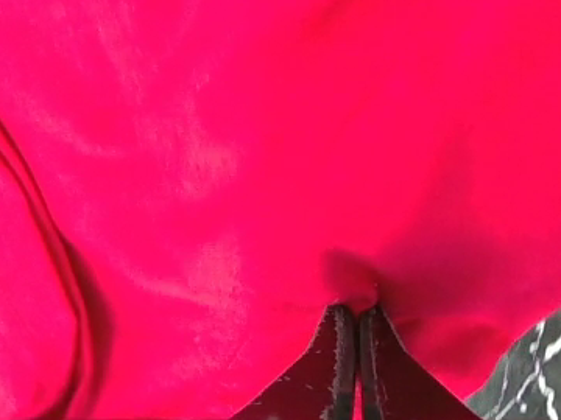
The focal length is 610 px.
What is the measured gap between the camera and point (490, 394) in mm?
150

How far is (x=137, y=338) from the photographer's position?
0.165 meters

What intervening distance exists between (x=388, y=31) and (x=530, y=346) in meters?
0.082

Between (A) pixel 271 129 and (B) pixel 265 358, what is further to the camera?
(B) pixel 265 358

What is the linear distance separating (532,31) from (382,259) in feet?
0.181

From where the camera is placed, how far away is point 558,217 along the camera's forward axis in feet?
0.402

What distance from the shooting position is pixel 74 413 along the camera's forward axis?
0.579 feet

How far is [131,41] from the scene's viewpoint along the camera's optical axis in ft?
0.432

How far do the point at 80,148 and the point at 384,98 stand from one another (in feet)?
0.228

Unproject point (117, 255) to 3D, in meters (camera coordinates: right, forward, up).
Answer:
(-0.039, 0.154, -0.011)

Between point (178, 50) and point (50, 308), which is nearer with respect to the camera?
point (178, 50)

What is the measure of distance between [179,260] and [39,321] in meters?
0.046

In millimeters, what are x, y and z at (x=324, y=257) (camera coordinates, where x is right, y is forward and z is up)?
(10, 135, -11)

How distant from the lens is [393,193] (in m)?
0.126

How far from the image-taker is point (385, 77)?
0.121 metres

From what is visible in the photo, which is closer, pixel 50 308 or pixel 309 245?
pixel 309 245

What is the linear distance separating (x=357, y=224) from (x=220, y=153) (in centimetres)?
3.3

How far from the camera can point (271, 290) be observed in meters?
0.140

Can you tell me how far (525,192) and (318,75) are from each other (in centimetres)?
4.9

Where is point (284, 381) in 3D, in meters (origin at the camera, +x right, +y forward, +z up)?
(0.001, 0.096, -0.027)

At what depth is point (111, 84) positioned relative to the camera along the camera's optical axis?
0.137m
